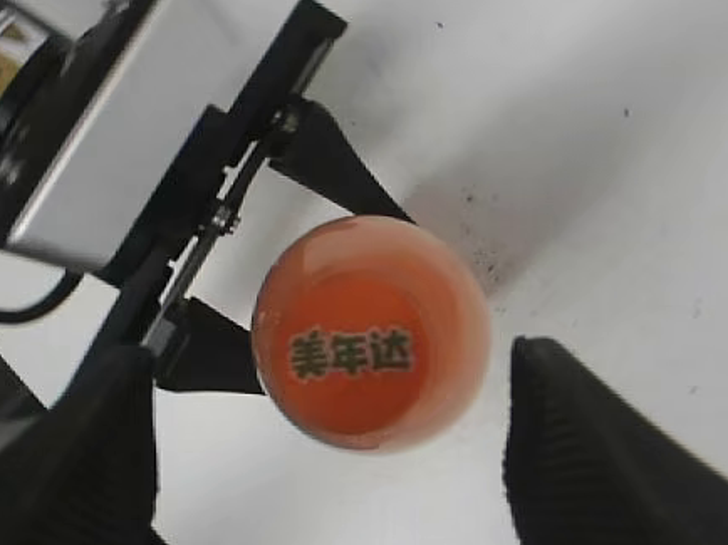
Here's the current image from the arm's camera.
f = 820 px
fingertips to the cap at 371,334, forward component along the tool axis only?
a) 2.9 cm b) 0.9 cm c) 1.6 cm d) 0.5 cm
a)
